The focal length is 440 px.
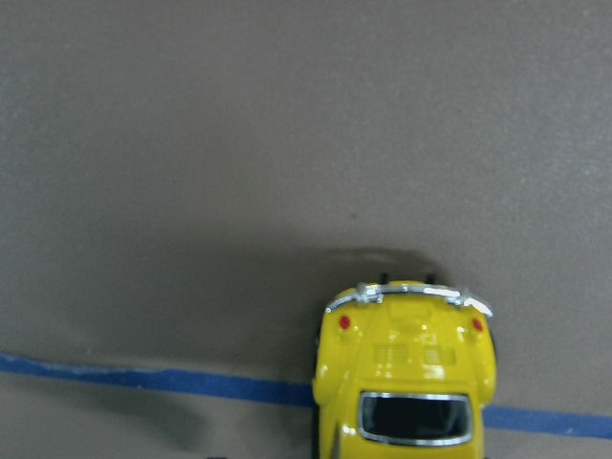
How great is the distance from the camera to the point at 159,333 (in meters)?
0.154

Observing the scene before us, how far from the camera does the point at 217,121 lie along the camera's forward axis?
0.124 metres

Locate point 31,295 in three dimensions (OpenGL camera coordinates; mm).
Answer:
(-94, -23, -151)

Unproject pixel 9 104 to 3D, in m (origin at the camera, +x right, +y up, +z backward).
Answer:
(-0.084, 0.035, -0.124)

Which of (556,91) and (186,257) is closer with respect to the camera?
(556,91)

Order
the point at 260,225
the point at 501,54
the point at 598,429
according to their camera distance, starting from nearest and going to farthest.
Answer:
the point at 501,54 < the point at 260,225 < the point at 598,429

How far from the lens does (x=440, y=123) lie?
0.400ft

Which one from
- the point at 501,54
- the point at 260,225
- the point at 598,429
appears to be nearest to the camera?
the point at 501,54

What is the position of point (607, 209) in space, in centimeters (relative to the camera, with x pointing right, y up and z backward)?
(8.9, 0.5, -13.0)

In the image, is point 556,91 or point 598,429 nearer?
point 556,91

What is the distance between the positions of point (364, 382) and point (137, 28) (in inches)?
4.34

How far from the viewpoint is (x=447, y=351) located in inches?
4.63

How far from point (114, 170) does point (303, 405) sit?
0.350 ft

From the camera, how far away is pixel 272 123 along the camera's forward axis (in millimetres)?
123

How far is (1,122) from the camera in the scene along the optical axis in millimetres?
126

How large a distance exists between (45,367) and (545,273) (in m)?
0.177

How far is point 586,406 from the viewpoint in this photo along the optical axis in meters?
0.160

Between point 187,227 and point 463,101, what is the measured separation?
0.289 ft

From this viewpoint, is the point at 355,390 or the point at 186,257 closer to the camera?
the point at 355,390

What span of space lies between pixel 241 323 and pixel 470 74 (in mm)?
104

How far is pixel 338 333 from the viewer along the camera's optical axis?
4.88 inches

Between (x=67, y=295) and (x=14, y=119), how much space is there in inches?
2.35

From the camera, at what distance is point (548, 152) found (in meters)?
0.124
